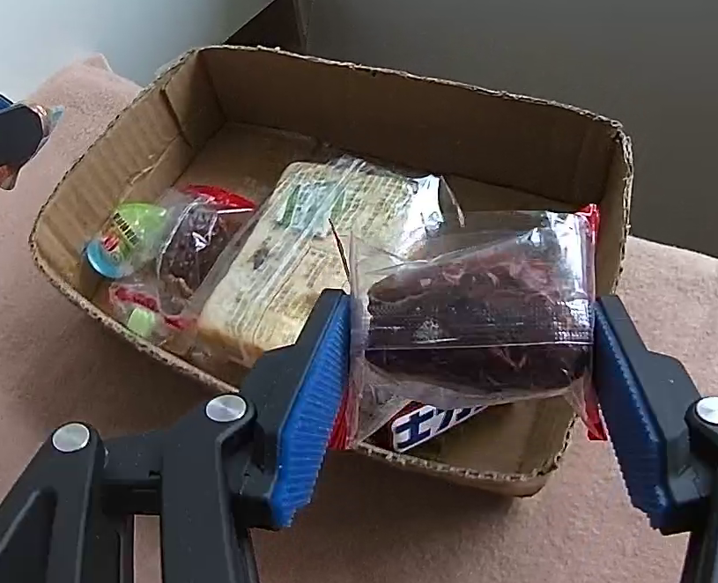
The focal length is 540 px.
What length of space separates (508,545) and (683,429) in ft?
0.506

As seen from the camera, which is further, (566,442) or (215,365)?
(215,365)

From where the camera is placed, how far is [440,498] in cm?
21.4

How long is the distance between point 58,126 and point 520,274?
422 millimetres

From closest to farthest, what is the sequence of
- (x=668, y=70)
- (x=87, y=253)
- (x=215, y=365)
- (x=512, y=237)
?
(x=512, y=237), (x=215, y=365), (x=87, y=253), (x=668, y=70)

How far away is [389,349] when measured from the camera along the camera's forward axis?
0.113 m

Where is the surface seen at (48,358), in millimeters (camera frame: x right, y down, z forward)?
(-179, 48, 276)

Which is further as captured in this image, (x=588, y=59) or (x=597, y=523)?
(x=588, y=59)

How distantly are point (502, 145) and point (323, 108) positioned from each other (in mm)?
106

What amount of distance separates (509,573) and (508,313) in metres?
0.143

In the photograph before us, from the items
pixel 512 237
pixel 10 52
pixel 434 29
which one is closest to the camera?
pixel 512 237

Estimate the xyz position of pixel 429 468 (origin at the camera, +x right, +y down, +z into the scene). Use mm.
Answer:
(19, 55, 161)

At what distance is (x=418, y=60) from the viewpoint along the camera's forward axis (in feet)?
2.486

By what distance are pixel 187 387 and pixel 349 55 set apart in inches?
27.96

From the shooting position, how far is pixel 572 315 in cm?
10.4

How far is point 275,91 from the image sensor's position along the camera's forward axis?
303 millimetres

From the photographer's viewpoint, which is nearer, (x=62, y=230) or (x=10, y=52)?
(x=62, y=230)

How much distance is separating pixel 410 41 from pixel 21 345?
669 millimetres

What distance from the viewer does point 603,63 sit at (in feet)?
1.986

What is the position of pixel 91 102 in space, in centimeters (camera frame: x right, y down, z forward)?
(-23.1, -14.1, 39.6)

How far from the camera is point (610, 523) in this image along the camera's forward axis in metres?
0.194

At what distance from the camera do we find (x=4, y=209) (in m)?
0.348

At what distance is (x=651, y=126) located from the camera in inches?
25.39
